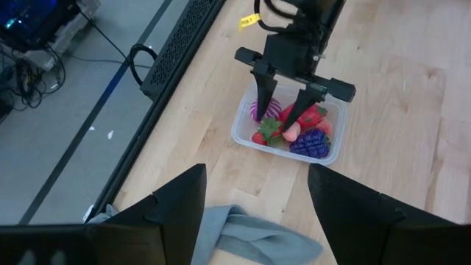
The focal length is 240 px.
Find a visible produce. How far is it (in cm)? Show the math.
Position in the image: (311, 146)
Endpoints: (297, 139), (330, 146)
Size in the image = √((330 − 297)² + (146 − 139)²) = 34 px
Physical size ≈ 5.2 cm
Depth = focal length × physical size ÷ size in the image = 240 × 5.2 ÷ 34 = 36.7 cm
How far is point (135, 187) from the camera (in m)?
0.45
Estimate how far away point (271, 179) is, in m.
0.41
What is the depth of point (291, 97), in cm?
45.1
